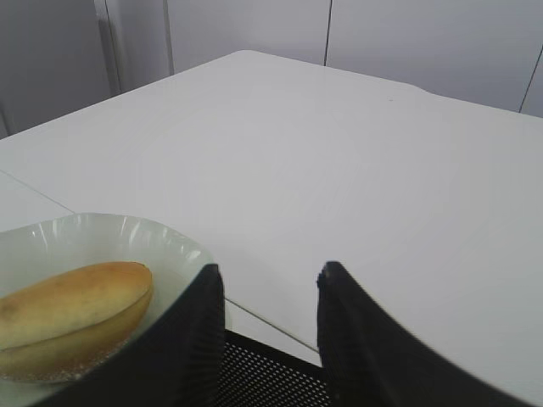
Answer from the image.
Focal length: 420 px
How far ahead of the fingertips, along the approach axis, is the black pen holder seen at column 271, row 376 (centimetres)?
4.4
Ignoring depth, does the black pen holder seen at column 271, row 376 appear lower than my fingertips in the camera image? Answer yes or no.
Yes.
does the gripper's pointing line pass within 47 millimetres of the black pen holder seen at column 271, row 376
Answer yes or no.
No.
